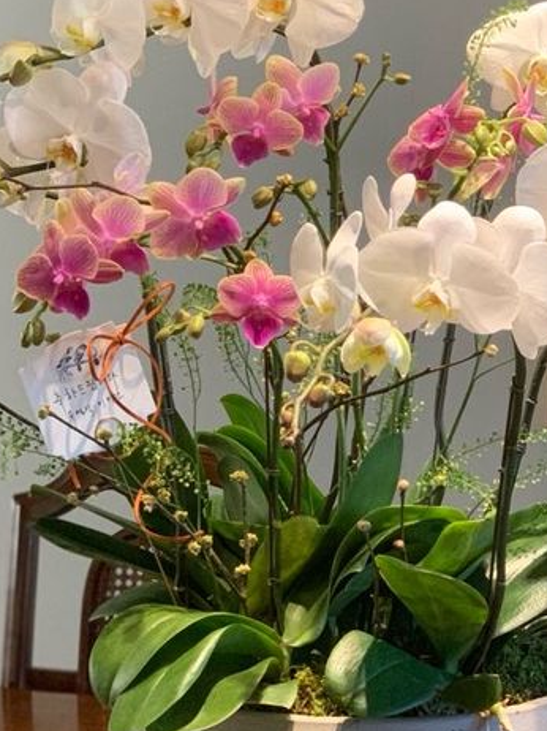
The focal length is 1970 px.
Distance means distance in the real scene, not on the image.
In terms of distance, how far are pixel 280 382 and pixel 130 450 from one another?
12cm

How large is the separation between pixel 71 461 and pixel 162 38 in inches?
11.4

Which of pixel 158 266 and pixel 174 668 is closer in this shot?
pixel 174 668

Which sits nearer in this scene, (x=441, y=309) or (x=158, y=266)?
(x=441, y=309)

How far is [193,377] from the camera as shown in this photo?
138cm

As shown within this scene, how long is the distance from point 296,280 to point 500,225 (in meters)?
0.13

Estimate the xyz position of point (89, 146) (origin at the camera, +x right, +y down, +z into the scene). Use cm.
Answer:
(-12, -14, 123)

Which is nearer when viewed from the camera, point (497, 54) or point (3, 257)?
point (497, 54)

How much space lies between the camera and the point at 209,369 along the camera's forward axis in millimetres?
3555

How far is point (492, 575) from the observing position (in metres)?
1.30

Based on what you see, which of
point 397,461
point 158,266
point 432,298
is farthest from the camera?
point 158,266

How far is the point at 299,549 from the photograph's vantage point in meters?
1.31

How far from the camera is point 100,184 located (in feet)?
4.01

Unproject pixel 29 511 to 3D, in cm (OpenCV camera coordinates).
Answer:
(-28, 17, 227)

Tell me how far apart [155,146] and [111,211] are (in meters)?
2.38

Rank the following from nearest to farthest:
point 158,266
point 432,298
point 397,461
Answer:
1. point 432,298
2. point 397,461
3. point 158,266

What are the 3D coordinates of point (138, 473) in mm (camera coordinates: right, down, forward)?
(-91, 73, 1340)

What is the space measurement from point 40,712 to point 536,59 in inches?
40.2

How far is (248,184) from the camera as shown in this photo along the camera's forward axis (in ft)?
11.4

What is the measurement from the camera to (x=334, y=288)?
3.80 ft

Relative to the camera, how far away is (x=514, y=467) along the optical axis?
4.12 feet

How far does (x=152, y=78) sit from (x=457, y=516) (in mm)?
2333

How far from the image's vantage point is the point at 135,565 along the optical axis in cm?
138
